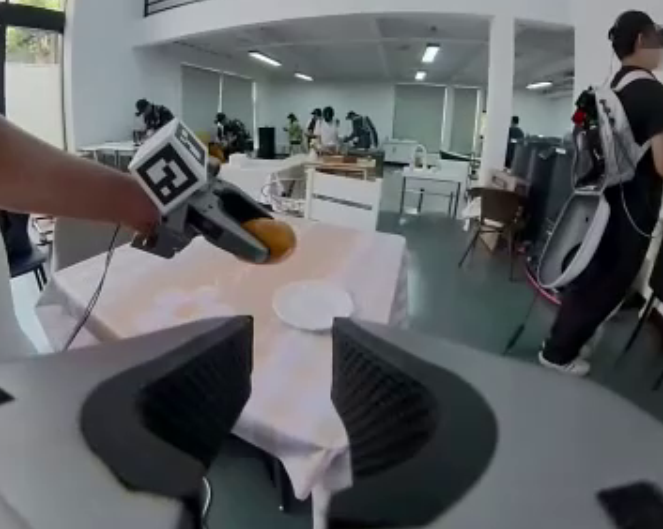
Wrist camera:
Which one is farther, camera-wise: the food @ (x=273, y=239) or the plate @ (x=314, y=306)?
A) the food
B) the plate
B
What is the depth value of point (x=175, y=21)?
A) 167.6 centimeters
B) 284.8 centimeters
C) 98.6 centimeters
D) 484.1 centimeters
B
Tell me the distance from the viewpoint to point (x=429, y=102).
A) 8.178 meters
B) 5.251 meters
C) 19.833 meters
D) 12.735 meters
B
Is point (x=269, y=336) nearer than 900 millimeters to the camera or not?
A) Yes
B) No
A
